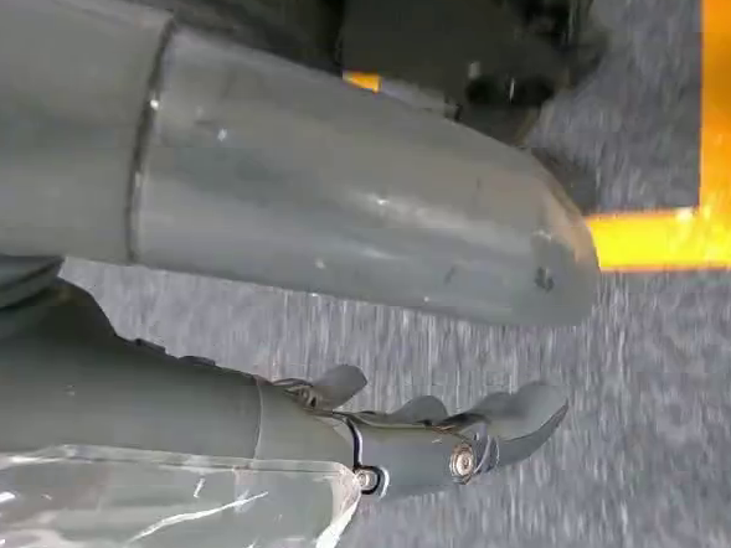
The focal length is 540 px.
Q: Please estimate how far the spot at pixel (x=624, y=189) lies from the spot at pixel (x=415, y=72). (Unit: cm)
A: 42.3
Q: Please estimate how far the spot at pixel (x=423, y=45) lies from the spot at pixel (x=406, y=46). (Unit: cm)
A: 0.8
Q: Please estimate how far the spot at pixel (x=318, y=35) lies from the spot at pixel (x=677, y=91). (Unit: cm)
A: 55.6
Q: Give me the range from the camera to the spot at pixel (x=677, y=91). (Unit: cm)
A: 57.1
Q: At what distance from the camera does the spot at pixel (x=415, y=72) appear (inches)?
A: 10.4
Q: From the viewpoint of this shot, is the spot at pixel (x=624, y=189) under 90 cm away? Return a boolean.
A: true
